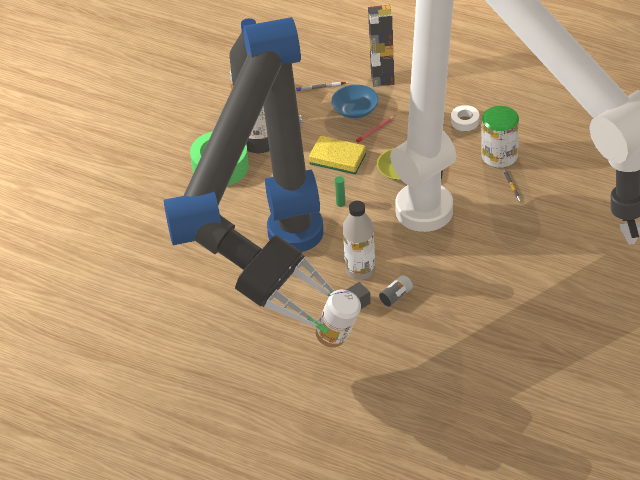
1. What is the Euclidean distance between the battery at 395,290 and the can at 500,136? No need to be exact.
Roughly 0.4 m.
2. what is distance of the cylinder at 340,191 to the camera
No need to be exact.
Roughly 4.0 m.
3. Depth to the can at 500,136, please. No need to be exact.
Roughly 4.0 m.
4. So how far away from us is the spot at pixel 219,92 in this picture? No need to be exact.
Roughly 4.3 m.
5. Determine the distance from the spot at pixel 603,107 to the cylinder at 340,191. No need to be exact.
Roughly 0.8 m.
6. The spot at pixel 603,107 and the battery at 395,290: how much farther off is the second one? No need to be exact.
Roughly 0.5 m.
